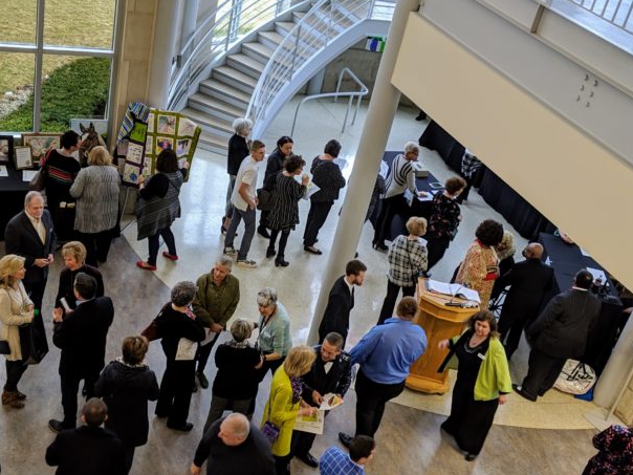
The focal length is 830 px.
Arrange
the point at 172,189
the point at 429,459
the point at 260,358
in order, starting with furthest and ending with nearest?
the point at 172,189, the point at 429,459, the point at 260,358

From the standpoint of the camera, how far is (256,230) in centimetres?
1043

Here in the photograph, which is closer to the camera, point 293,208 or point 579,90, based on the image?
point 579,90

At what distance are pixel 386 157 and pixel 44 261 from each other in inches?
217

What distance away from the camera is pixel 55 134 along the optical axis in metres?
9.56

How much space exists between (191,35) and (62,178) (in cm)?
520

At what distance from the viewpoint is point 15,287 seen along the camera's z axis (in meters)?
6.26

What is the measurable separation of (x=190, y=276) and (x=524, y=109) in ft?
15.9

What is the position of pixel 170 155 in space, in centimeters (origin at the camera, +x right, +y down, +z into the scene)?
(-153, -85, 867)

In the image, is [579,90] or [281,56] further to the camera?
[281,56]

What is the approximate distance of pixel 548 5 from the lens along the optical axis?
5.25 m

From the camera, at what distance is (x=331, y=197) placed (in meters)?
9.85

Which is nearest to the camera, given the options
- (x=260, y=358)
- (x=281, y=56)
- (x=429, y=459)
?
(x=260, y=358)

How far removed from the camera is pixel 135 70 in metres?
9.77

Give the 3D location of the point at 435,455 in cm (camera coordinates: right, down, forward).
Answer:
(107, 197, 748)

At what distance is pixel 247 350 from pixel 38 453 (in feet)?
6.40

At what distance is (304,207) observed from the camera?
38.2 ft

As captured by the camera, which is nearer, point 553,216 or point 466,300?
point 553,216

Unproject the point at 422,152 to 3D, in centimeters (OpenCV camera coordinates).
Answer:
(185, -148, 1472)

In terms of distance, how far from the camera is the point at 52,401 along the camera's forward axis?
705 centimetres

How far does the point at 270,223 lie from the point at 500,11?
14.5 feet

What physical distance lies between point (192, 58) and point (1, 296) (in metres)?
6.82

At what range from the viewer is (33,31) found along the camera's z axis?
9.43 m
